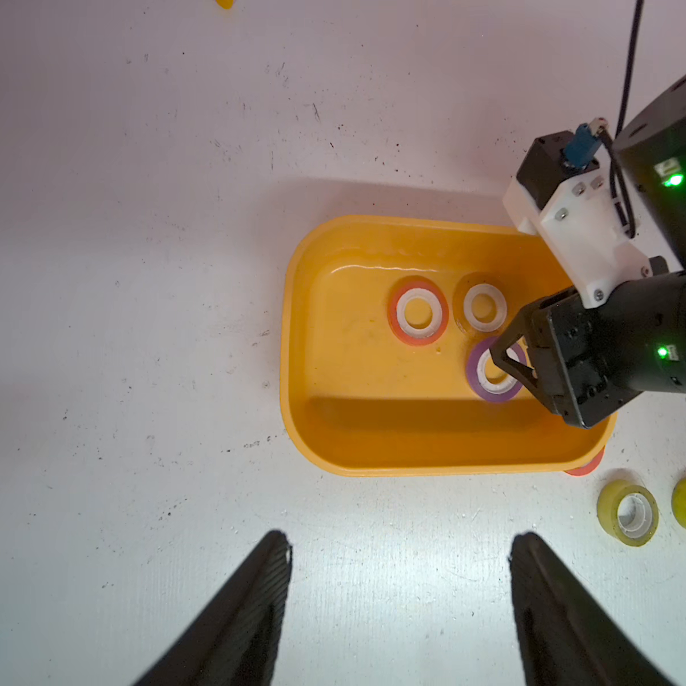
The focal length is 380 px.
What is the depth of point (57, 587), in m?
0.268
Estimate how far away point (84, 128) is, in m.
0.298
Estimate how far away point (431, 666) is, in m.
0.309
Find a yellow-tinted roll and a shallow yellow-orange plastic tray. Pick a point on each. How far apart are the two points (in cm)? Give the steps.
Yellow-tinted roll: pixel (631, 527), depth: about 34.1 cm
Shallow yellow-orange plastic tray: pixel (383, 410), depth: about 32.0 cm
Gap in the image plane: about 24.2 cm
Depth gap = 34.1 - 32.0 = 2.1 cm
Straight-line distance = sqrt(gap in the image plane^2 + depth gap^2) = sqrt(24.2^2 + 2.1^2) = 24.3 cm
